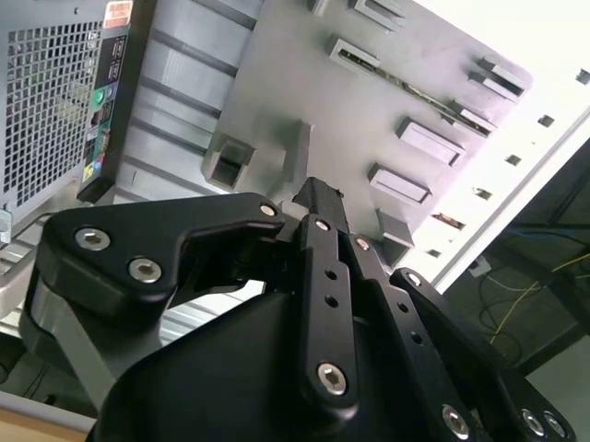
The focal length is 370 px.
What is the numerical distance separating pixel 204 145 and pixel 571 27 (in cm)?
30.9

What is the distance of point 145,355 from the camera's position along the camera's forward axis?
6.9 centimetres

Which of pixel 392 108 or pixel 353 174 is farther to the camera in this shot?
pixel 353 174

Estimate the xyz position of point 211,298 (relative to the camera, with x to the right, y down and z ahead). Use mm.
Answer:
(-99, 98, 443)

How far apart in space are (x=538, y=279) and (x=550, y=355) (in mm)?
559

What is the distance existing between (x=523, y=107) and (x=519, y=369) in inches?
74.97

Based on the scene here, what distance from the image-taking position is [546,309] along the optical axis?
1.527m

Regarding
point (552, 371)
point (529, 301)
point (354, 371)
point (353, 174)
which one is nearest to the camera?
point (354, 371)

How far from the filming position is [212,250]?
0.103 metres

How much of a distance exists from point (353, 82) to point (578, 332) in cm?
183.9

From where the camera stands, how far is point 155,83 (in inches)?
12.17

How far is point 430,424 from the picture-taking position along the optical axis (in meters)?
0.064

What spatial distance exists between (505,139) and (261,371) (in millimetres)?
333

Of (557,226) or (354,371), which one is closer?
(354,371)

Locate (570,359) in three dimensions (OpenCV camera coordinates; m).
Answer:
(1.227, 0.628, 1.602)

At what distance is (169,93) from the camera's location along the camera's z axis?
0.313m

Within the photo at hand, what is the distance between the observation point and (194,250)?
0.095m

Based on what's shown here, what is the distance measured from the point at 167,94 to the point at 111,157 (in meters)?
0.077

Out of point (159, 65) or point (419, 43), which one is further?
point (159, 65)

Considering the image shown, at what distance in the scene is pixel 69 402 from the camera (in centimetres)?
217.0

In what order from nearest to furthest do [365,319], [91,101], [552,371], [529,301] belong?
[365,319]
[91,101]
[529,301]
[552,371]

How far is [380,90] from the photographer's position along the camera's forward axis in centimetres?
29.7

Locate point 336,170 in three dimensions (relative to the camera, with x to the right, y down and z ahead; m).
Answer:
(0.040, -0.044, 0.336)
